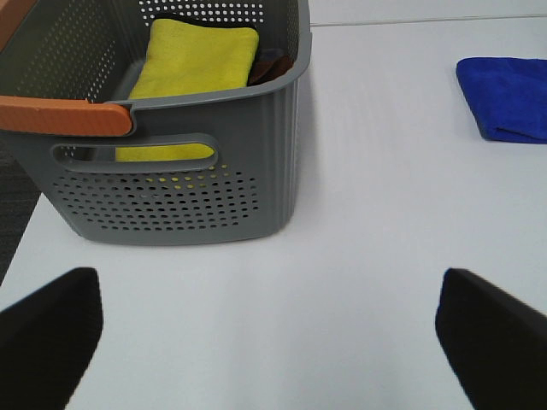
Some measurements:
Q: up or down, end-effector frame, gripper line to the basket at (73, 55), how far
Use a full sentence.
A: Relative to where the jaws point in the wrist view, the basket at (73, 55) is 4.5 cm up.
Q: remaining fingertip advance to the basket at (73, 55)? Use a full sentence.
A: Measured along the approach axis, the fingertips are short of the basket at (73, 55) by 33.5 cm.
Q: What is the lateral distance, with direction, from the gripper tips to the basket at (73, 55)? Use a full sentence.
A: Taken left-right from the claw, the basket at (73, 55) is located 18.9 cm left.
